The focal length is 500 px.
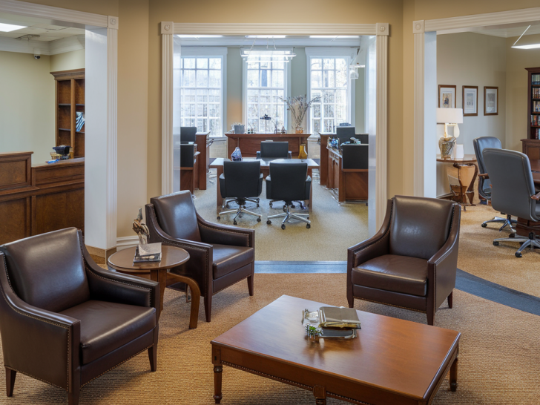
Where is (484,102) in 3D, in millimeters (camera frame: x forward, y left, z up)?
(9726, -4193, 1948)

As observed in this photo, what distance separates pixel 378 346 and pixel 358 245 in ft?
4.74

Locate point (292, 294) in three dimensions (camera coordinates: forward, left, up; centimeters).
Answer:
(443, -20, -81)

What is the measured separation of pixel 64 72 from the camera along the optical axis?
902 cm

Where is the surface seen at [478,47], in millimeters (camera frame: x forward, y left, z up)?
(9430, -3939, 2927)

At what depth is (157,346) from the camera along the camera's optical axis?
3.35 meters

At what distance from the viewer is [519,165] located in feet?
17.8

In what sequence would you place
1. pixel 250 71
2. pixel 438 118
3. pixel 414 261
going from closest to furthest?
pixel 414 261 < pixel 438 118 < pixel 250 71

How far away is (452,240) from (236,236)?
5.79 ft

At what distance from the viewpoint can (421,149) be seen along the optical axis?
5.24m

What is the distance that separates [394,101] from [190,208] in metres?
2.50

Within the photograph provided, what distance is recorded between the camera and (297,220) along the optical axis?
762 centimetres

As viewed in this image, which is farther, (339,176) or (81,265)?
(339,176)

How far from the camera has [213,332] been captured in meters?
3.58

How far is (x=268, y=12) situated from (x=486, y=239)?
12.7 feet

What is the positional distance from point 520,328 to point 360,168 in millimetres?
5132

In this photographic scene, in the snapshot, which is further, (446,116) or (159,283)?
(446,116)

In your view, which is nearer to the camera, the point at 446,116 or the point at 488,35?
the point at 446,116

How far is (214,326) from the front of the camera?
371 cm

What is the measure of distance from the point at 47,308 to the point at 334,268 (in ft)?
10.1

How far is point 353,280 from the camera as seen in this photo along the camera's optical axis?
3.80 meters

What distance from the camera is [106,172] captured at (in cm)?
514

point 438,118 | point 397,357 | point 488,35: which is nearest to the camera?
point 397,357
